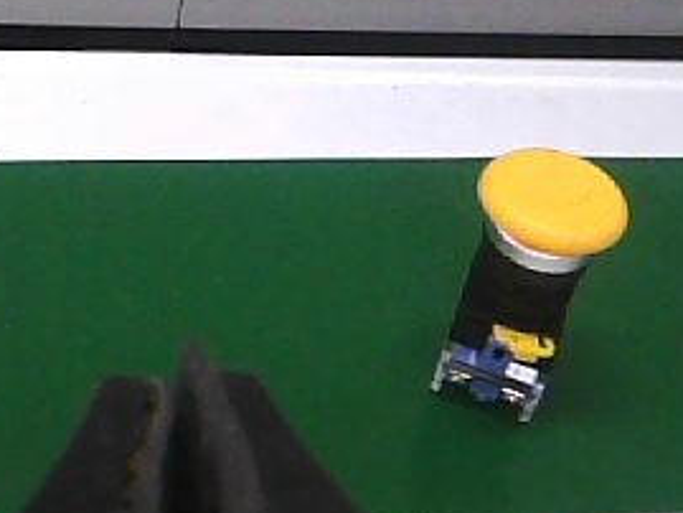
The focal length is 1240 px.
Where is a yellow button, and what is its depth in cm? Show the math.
Position in the image: (549, 199)
Edges: (481, 203), (625, 203)
Size in the image = 625 - 481 = 144 px
True size ~ 3.7 cm
Distance from the camera = focal length * true size / size in the image = 1240 * 3.7 / 144 = 31.9 cm
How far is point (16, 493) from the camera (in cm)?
33.1
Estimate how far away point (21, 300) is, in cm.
38.3
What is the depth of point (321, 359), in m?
0.375
